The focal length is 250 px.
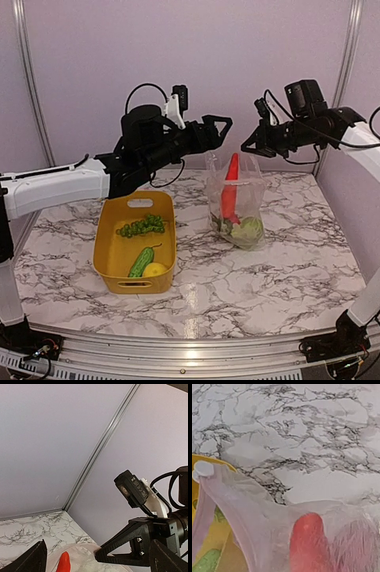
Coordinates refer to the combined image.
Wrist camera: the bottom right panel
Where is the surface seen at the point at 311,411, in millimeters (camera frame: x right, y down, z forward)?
(54, -135, 497)

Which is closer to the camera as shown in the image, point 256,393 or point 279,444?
point 279,444

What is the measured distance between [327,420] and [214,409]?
310mm

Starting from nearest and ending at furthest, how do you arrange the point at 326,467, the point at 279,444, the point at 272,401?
the point at 326,467, the point at 279,444, the point at 272,401

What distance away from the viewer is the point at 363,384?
469 mm

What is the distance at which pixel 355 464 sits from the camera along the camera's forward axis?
428 mm

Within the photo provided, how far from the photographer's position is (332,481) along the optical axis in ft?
1.428

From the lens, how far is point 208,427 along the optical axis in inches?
23.82

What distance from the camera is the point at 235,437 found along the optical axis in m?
0.557

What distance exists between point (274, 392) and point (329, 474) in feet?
0.802

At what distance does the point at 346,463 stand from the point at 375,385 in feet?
0.577

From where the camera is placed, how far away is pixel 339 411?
473 millimetres

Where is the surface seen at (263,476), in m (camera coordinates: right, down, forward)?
(-0.045, -0.002, 0.494)

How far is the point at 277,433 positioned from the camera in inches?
20.23

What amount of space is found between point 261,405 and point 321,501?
0.269 m

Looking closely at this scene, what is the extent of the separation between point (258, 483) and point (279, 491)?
0.157ft

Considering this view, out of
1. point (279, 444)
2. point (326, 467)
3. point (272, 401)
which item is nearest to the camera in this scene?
point (326, 467)

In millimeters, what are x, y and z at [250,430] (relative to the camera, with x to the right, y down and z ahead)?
(-79, -106, 546)

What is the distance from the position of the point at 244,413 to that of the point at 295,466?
197mm

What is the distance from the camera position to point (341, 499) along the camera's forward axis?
419mm

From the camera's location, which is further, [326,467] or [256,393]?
[256,393]

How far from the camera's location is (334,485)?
432 mm
